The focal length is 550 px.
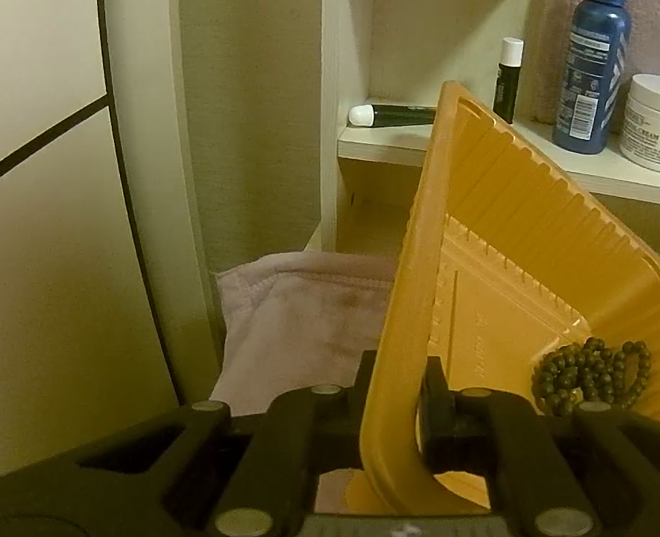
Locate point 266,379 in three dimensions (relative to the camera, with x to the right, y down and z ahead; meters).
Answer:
(-0.039, 0.067, 0.322)

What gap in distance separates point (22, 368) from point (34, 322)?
39mm

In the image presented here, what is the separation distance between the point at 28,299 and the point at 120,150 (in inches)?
6.59

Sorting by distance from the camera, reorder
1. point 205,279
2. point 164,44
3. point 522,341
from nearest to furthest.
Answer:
point 522,341
point 164,44
point 205,279

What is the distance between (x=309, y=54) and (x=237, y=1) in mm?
81

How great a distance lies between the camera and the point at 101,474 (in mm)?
71

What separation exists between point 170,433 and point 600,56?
344mm

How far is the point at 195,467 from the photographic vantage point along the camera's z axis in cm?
7.7

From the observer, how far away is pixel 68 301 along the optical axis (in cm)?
43.3

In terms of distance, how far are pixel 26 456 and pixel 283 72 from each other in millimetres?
401

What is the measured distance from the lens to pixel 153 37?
1.341 feet

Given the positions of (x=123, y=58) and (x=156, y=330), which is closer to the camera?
(x=123, y=58)

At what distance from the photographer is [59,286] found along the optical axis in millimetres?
418

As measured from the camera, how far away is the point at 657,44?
0.32m

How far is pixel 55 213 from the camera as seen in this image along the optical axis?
0.40 metres

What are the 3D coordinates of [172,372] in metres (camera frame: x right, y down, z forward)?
(-0.200, 0.130, 0.653)

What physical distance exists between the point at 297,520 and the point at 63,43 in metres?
0.42

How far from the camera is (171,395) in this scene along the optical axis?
64.8 centimetres

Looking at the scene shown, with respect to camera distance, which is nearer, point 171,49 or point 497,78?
point 497,78

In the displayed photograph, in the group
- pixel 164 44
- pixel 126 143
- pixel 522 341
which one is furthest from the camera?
pixel 126 143

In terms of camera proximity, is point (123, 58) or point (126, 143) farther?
point (126, 143)

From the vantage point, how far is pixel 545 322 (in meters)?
0.31

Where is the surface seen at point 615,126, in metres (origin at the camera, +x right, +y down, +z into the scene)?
(0.215, -0.107, 0.358)
